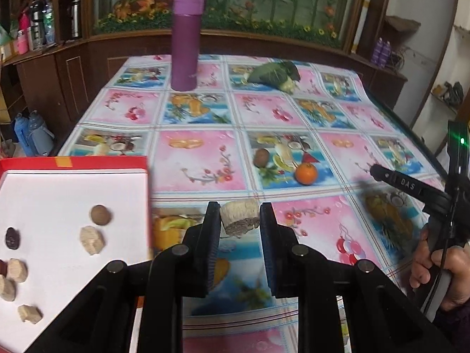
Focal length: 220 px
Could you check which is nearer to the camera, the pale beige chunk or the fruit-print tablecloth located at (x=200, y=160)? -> the pale beige chunk
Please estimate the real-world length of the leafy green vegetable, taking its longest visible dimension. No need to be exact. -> 5 inches
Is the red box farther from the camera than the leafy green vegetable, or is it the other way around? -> the leafy green vegetable
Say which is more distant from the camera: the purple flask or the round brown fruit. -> the purple flask
